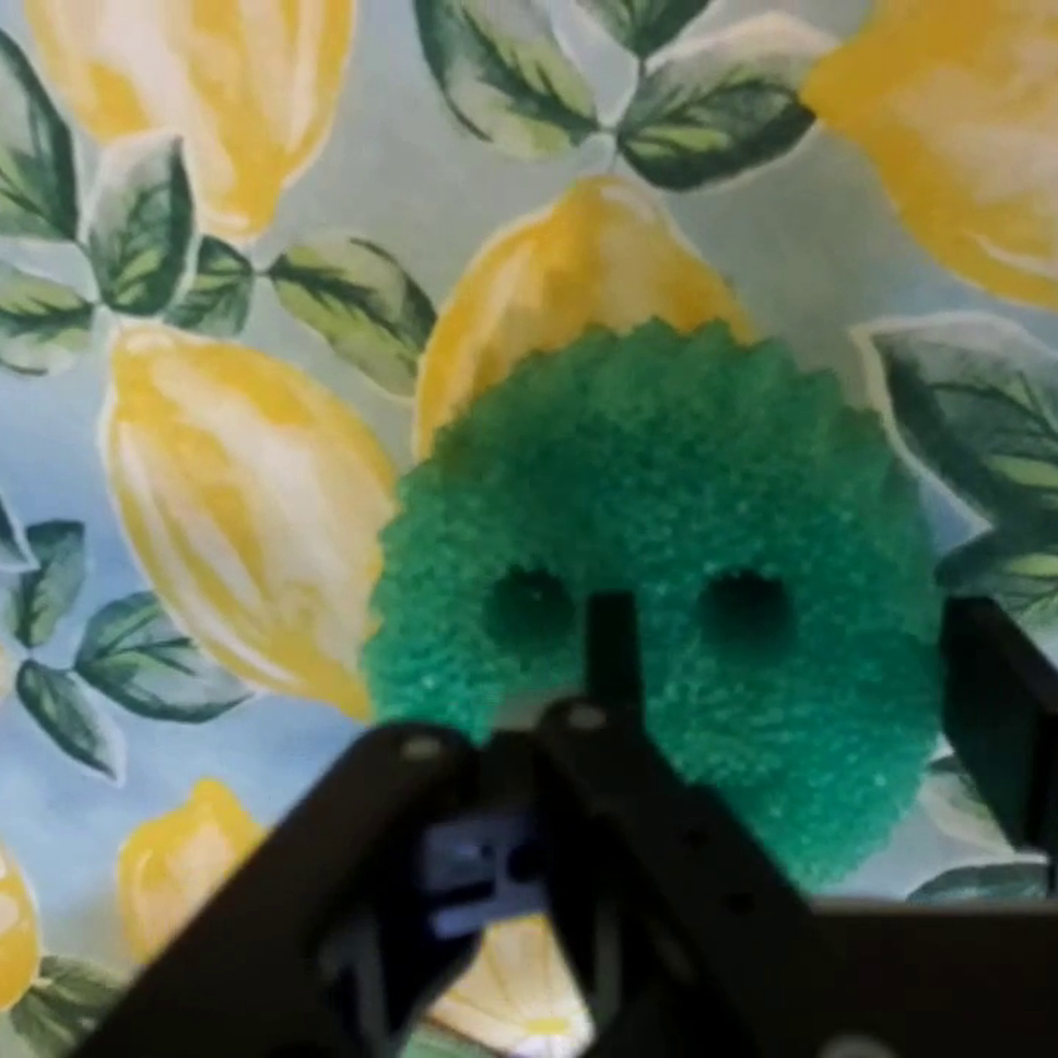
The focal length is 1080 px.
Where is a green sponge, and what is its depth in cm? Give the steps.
Position in the image: (667, 472)
Opposite edges: (418, 467), (941, 675)
Apparent span = √((941 - 418)² + (675 - 467)²) = 563 px
Physical span ≈ 8.5 cm
Distance = focal length · physical span / apparent span = 1080 · 8.5 / 563 = 16.3 cm
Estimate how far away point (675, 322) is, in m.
0.188
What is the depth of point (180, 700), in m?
0.248
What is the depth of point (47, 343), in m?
0.224
